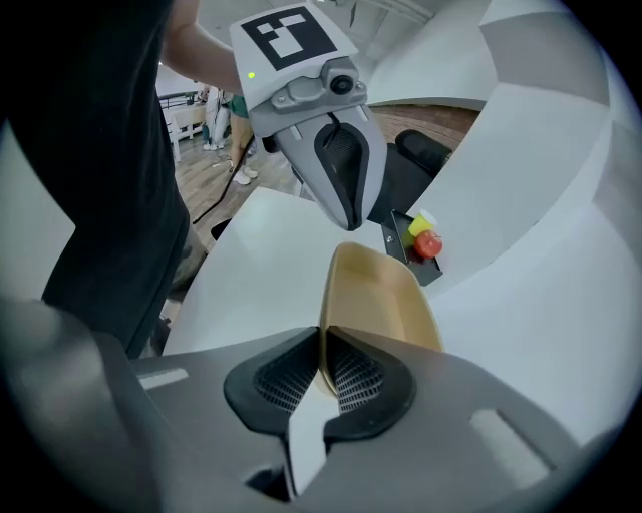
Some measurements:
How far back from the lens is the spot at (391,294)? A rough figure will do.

18cm

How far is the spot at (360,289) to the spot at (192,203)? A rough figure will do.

186cm

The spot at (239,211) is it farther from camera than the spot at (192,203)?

Nope

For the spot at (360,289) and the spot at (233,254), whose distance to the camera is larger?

The spot at (233,254)

